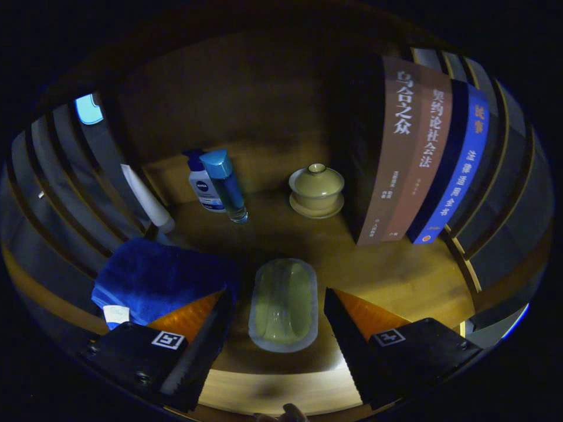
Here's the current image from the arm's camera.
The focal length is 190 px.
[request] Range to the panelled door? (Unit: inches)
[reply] no panelled door in view
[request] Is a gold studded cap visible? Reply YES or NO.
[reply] NO
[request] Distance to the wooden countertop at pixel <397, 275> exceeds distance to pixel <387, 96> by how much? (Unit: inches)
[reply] around 4.0 inches
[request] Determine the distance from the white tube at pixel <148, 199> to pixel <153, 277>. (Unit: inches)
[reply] around 6.4 inches
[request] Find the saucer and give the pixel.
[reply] <316, 214>
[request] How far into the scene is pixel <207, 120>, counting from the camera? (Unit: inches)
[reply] around 10.2 inches
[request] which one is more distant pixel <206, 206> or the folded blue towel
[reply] pixel <206, 206>
